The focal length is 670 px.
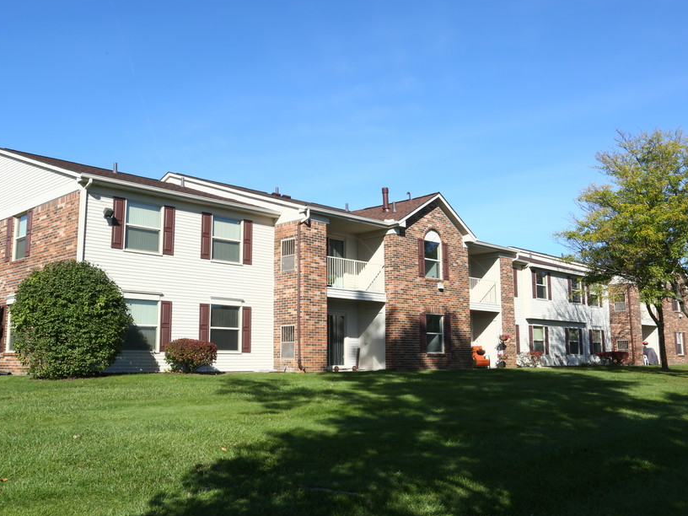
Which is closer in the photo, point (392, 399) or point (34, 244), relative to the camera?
point (392, 399)

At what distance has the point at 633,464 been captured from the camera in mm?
7463

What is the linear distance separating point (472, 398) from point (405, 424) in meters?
3.19

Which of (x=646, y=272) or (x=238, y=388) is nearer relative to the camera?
(x=238, y=388)

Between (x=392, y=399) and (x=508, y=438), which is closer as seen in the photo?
(x=508, y=438)

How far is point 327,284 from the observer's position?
2161 cm

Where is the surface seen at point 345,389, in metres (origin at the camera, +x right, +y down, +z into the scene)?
(0.02, 2.53, 12.87)

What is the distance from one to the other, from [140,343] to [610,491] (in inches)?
543

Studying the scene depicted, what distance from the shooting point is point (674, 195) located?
20.1m

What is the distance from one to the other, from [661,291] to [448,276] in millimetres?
7109

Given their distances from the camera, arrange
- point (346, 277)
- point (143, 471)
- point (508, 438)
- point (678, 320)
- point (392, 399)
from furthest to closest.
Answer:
1. point (678, 320)
2. point (346, 277)
3. point (392, 399)
4. point (508, 438)
5. point (143, 471)

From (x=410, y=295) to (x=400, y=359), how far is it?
225cm

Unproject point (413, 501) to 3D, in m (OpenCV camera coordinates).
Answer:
(0.59, 2.07, 5.70)

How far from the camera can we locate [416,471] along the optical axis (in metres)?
6.58

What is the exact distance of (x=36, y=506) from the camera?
5.29 metres

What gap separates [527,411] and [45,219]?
14265 mm

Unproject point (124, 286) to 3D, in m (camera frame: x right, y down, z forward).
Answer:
(-5.84, 0.75, 17.54)

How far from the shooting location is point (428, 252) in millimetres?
24269

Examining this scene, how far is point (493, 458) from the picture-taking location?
7.26 meters

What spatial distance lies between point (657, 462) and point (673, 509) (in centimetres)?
180

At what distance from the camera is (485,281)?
28180 mm

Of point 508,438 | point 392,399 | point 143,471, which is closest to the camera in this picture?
point 143,471

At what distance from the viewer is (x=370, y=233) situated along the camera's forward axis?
77.4 feet
